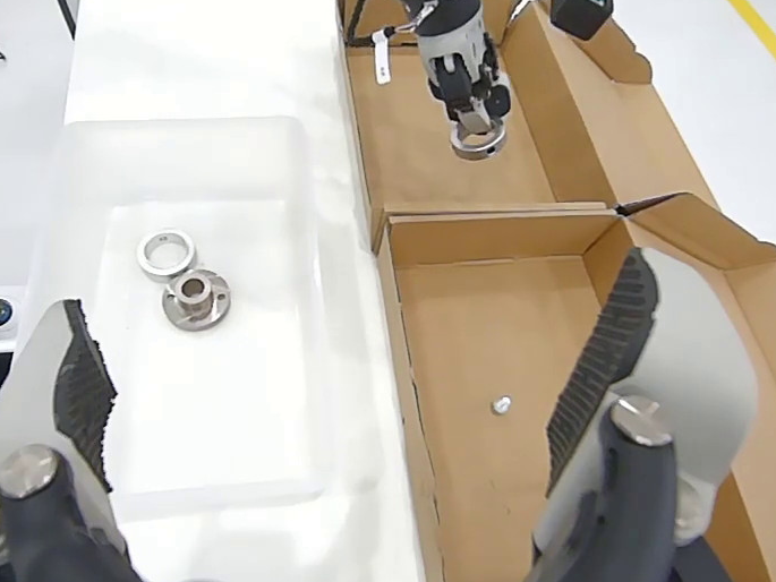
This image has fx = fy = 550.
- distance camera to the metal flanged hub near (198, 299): 0.443 m
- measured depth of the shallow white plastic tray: 0.422 m
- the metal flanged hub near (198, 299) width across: 0.053 m
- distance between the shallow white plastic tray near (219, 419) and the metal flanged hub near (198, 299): 0.096 m
